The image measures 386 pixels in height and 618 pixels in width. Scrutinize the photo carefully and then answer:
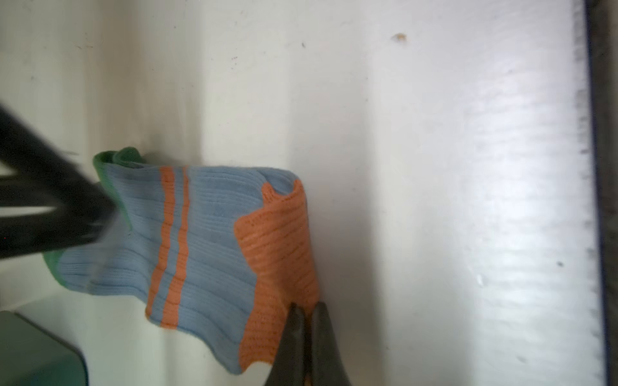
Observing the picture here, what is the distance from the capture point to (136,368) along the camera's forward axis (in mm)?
177

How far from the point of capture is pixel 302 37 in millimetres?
104

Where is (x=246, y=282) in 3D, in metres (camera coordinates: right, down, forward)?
(-0.032, 0.043, 0.111)

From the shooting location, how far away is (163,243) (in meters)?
0.141

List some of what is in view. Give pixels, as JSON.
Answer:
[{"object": "orange cuff", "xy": [277, 246]}]

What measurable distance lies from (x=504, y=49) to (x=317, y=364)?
0.362 feet

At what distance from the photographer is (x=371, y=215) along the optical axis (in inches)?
3.57

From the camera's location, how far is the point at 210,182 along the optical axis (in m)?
0.118

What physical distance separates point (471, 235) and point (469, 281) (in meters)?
0.015

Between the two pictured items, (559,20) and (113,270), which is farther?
(113,270)

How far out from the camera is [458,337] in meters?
0.078

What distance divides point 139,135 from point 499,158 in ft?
0.718

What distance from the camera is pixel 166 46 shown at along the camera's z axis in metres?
0.150

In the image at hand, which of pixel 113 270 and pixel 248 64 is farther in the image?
pixel 113 270

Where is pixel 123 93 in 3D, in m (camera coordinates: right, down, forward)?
(-0.152, -0.076, 0.176)

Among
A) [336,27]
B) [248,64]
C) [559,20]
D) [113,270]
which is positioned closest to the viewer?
[559,20]

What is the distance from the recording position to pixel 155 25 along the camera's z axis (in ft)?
0.510

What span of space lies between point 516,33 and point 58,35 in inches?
15.79
